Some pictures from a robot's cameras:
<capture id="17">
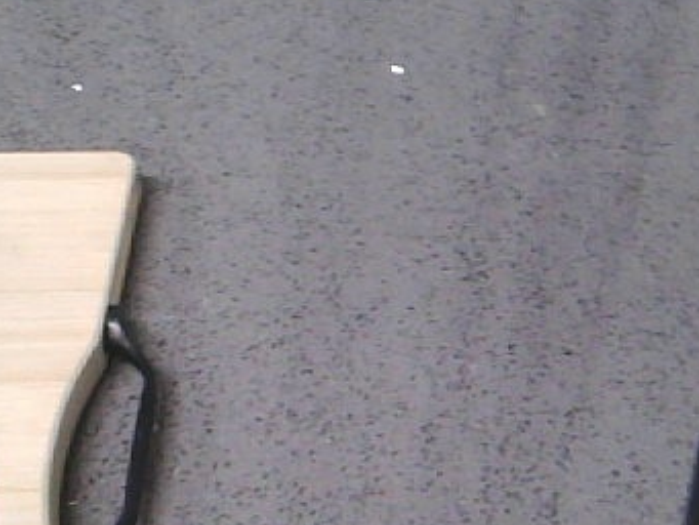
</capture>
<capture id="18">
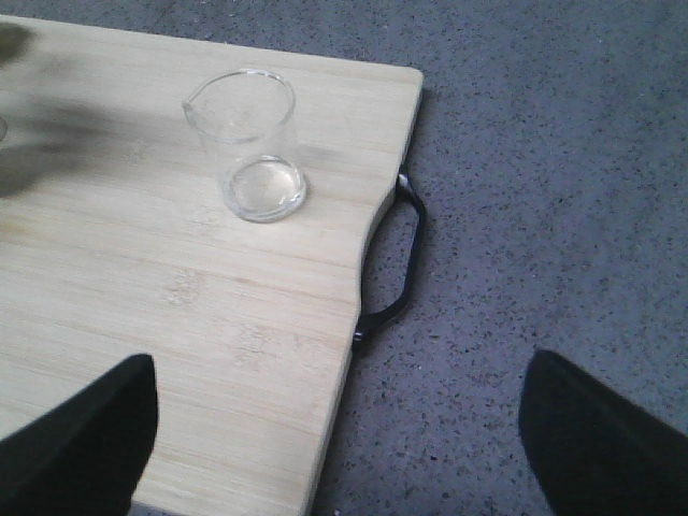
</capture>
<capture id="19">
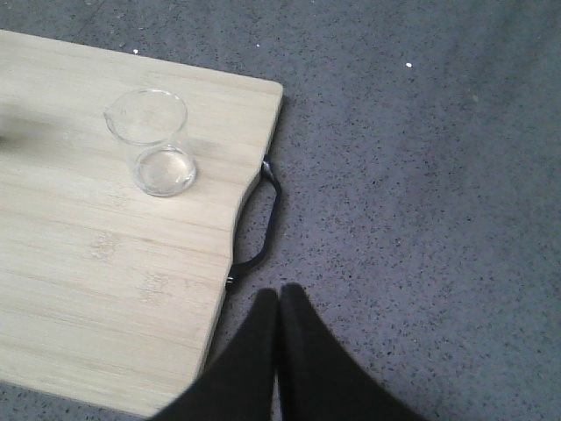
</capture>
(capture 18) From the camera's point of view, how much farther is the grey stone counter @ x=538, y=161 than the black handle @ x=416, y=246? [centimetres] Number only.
4.2
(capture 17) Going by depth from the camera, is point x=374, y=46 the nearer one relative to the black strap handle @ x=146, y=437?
No.
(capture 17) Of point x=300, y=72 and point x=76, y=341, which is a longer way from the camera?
point x=300, y=72
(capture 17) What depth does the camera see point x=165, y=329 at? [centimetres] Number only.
37.0
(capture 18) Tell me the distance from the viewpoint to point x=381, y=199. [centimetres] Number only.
27.4
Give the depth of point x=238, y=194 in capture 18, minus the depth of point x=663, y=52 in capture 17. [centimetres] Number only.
-23.0
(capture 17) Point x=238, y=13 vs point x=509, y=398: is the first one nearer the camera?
No.
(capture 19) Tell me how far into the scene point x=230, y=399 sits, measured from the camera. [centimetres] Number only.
6.7
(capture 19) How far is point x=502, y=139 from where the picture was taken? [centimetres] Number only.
38.2
